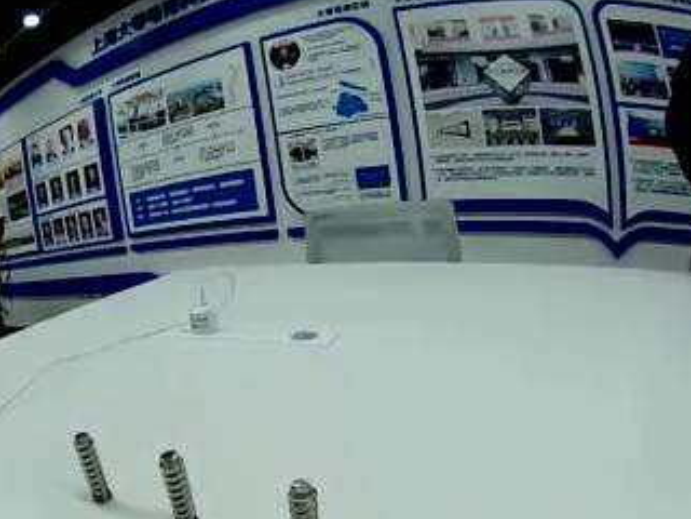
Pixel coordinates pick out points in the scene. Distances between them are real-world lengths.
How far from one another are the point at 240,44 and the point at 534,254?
1933 mm

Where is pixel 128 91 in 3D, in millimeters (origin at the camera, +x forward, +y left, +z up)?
(2691, 1388, 1196)

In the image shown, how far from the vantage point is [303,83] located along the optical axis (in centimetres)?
233.1

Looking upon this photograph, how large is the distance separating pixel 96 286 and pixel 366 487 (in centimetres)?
349.1

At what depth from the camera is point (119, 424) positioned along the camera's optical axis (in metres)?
0.39

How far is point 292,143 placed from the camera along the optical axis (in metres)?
2.42

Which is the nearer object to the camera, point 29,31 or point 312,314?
point 312,314

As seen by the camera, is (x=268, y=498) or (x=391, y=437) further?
(x=391, y=437)

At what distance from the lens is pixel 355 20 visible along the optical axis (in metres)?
2.17

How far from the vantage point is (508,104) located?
2.03 metres

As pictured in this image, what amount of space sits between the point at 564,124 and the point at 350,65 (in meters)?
1.10

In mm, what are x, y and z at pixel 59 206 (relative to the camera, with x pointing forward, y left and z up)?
(3131, 2256, 511)

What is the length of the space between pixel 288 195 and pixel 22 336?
183.9cm

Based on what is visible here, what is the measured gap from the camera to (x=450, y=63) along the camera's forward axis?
6.803 feet

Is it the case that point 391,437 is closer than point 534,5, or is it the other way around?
point 391,437

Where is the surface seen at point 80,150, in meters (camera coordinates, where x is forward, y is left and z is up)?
(2.933, 1.914, 0.899)

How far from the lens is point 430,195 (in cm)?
225.6

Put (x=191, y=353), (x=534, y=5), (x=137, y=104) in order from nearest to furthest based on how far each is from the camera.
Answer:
(x=191, y=353) → (x=534, y=5) → (x=137, y=104)

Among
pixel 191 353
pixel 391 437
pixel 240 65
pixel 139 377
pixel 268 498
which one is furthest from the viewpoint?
pixel 240 65

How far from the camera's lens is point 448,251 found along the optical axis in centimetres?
124.7

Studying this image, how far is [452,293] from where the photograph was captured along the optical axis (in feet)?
2.68

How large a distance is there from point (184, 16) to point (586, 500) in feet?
9.88

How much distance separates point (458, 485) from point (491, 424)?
0.09 m
